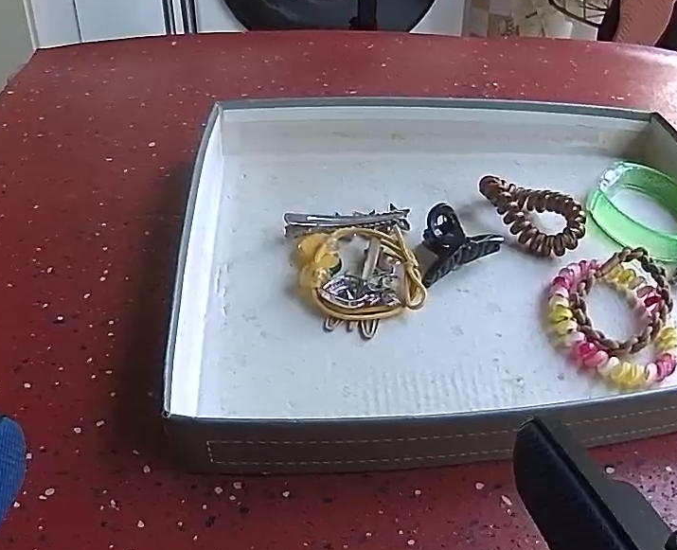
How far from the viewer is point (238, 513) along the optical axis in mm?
182

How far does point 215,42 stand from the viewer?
0.479 meters

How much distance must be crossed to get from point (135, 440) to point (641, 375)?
0.201m

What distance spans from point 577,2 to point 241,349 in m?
0.997

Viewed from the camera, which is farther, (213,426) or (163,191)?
(163,191)

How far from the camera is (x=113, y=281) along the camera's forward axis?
26.1 centimetres

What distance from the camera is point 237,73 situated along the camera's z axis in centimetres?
43.1

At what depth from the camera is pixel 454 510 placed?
0.613 feet

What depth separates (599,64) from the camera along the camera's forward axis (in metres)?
0.486

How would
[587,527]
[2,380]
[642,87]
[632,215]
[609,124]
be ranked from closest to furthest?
[587,527], [2,380], [632,215], [609,124], [642,87]

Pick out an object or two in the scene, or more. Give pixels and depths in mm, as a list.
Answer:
- tray (355, 449): 181 mm
- red desk (90, 188): 314 mm

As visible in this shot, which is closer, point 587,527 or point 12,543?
point 587,527

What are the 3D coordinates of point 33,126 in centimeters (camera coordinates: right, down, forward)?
(-22.0, -10.8, 37.3)

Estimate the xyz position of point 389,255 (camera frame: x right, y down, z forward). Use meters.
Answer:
(0.023, -0.009, 0.264)

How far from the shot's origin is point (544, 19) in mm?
992

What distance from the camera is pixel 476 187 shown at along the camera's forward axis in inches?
12.52

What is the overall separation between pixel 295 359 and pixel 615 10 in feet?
2.949

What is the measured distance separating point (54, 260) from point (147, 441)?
0.400ft
